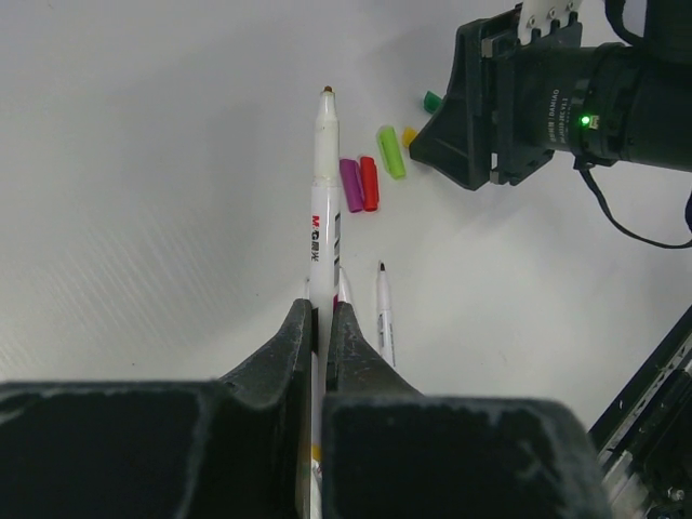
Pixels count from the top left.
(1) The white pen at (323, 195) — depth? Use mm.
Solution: about 134 millimeters
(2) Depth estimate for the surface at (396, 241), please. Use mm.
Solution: about 329 millimeters
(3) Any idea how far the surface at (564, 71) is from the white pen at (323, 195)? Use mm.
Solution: about 171 millimeters
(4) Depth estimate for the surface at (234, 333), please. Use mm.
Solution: about 272 millimeters
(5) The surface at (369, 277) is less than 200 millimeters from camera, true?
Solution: no
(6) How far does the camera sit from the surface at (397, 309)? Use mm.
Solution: about 315 millimeters
